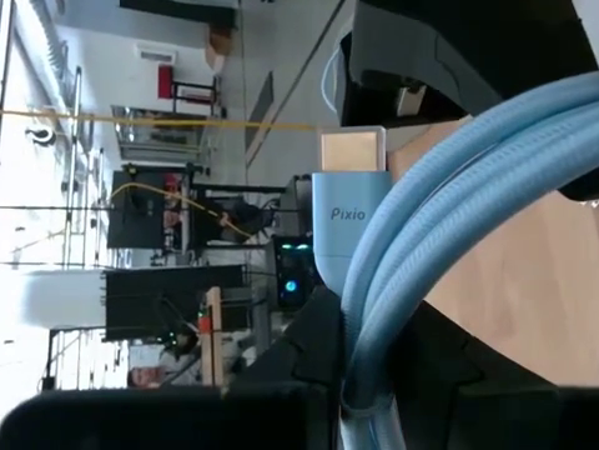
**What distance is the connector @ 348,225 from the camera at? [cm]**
9.7 centimetres.

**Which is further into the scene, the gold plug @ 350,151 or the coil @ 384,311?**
The gold plug.

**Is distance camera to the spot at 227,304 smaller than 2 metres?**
No.

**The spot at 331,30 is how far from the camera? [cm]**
284.6 centimetres.

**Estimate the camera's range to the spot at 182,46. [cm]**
559.8 centimetres.

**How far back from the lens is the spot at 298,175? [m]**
3.425 metres.

